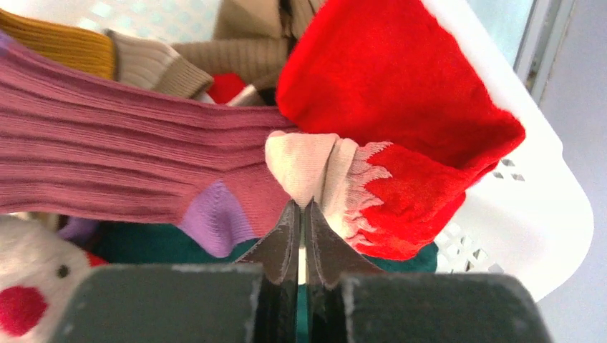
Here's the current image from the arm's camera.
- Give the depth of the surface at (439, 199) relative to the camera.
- 13.0 cm
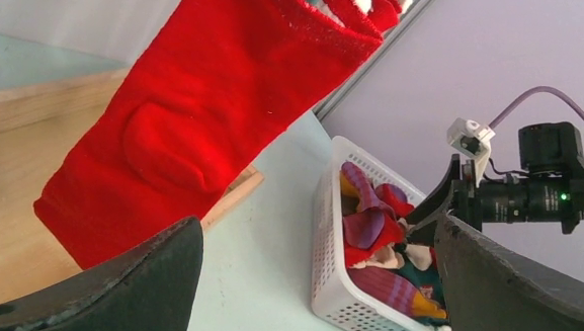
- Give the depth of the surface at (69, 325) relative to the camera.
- 7.3 cm
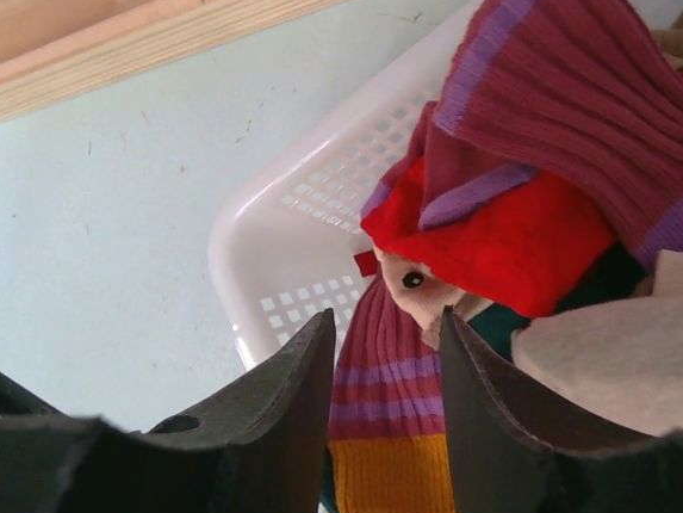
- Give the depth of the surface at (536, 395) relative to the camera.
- 8.4 cm
